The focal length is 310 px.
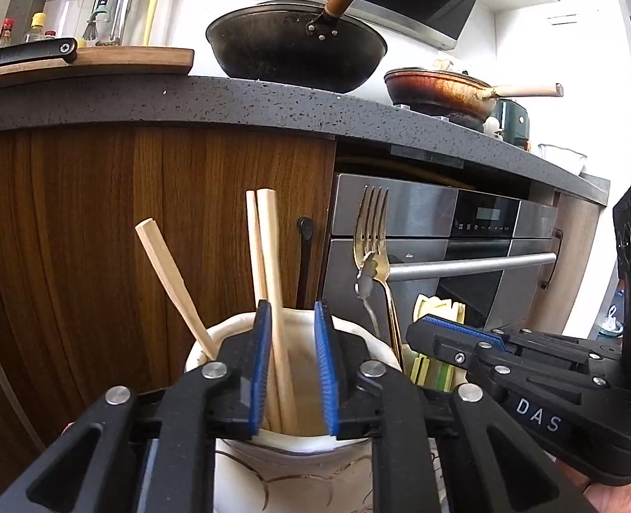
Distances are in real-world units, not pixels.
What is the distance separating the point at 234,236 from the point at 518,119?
1.125 m

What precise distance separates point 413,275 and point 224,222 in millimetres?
235

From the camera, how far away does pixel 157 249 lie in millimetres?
96

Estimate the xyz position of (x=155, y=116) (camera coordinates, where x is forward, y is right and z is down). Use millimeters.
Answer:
(229, -139, -122)

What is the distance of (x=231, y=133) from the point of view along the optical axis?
0.935 ft

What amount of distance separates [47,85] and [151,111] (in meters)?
0.115

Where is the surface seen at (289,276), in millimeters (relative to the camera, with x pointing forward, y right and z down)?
(363, -30, 23)

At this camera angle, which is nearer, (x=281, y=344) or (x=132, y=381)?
(x=281, y=344)

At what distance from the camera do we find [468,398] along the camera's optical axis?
0.070 metres

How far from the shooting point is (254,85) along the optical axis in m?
0.252

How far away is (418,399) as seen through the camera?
0.070 meters

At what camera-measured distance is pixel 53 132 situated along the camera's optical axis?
0.211 metres

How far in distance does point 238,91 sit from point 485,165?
0.348 m

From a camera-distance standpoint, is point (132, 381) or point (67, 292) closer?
point (67, 292)

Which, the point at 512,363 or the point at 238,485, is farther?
the point at 512,363

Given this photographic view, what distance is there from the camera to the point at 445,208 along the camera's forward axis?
42.3cm

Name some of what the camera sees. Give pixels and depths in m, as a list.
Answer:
- gold metal fork [370, 227]: 0.197 m
- pale wooden chopstick [268, 232]: 0.140 m

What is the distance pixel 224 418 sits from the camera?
2.65 inches
